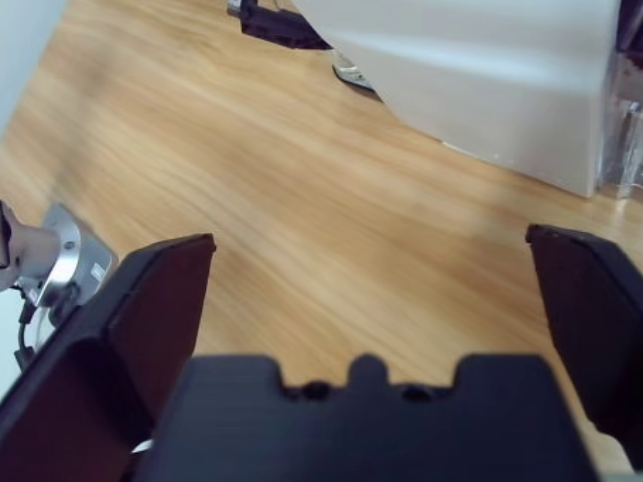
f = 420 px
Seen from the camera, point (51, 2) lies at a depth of 83.2 centimeters.
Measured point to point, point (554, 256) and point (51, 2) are 101.8 centimeters apart.
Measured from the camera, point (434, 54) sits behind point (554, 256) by 11.3 centimeters.
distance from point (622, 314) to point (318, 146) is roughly 37.3 centimeters
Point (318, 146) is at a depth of 42.5 centimeters.
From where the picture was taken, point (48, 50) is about 79.6 centimeters away.
